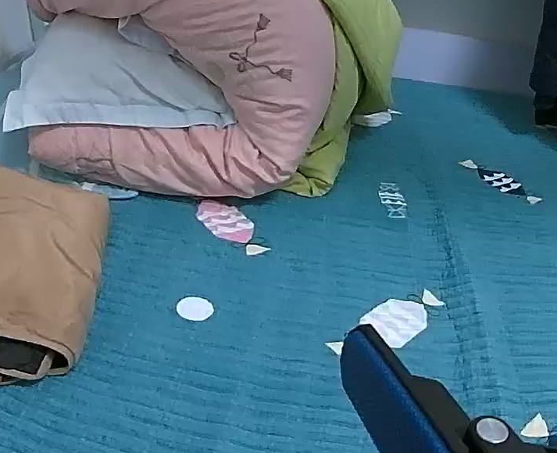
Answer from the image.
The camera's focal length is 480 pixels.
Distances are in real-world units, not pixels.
| point column 265, row 95 distance from point column 55, row 137 | 32.3 cm |
| more distant of point column 547, row 64 / point column 55, row 137 | point column 547, row 64 |
| estimated depth of point column 460, row 231 | 71.5 cm |
